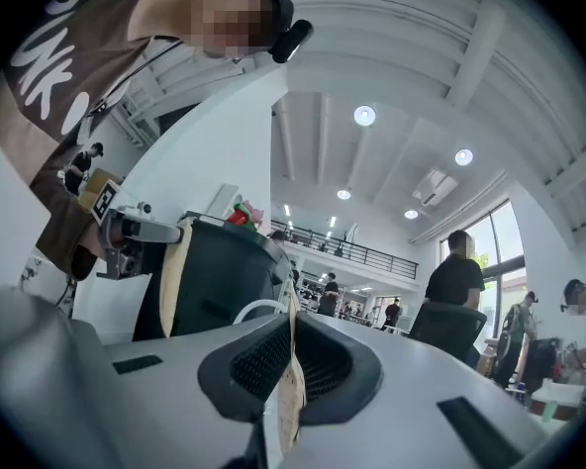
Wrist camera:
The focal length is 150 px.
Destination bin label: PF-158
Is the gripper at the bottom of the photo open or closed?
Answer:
The gripper looks closed or nearly closed, with its two dark jaws close together around a thin tan strip.
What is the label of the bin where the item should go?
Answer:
PF-158
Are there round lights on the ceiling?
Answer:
Yes, there are.
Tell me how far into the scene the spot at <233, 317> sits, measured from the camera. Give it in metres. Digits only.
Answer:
0.47
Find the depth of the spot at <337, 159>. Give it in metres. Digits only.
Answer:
5.81
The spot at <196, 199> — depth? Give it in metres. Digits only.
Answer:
0.66
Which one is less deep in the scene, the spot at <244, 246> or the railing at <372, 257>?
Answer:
spot at <244, 246>
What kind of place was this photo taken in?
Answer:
It was taken in a large white indoor workspace with a high ceiling and tall windows.
